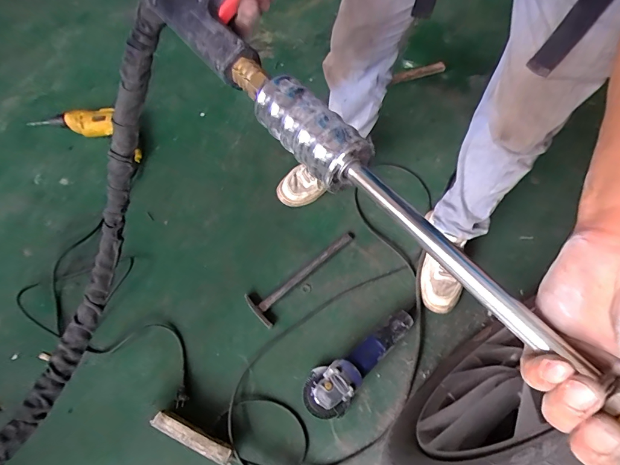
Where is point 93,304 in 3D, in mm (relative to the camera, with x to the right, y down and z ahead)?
(-384, 128, 631)

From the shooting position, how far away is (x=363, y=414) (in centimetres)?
78.7

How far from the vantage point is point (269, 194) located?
986 mm

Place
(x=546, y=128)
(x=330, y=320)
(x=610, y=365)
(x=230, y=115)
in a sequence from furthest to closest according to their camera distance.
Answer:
(x=230, y=115), (x=330, y=320), (x=546, y=128), (x=610, y=365)

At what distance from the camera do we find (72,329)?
63.9cm

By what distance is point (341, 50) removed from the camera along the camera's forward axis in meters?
0.636

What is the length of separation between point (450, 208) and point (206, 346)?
2.144ft

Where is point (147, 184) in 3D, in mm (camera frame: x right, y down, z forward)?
(-461, -138, 1010)

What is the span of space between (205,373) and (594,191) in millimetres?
820

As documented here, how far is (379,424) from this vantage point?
78.5cm

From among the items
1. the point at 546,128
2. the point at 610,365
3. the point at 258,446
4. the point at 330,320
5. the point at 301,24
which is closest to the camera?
the point at 610,365

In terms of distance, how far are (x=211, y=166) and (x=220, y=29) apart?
0.745 meters

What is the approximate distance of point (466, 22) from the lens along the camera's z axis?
1.285 m

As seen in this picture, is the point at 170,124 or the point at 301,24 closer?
the point at 170,124

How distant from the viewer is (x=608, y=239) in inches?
6.94

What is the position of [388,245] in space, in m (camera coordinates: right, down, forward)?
(0.206, 0.034, 0.940)

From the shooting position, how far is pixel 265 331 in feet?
2.807

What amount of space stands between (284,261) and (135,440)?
51.1cm

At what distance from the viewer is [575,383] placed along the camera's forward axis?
167 millimetres

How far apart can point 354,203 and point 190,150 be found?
525mm

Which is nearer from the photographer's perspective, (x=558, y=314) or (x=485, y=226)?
(x=558, y=314)

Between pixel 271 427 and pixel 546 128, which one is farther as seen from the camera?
pixel 271 427

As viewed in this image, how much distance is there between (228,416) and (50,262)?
29.95 inches
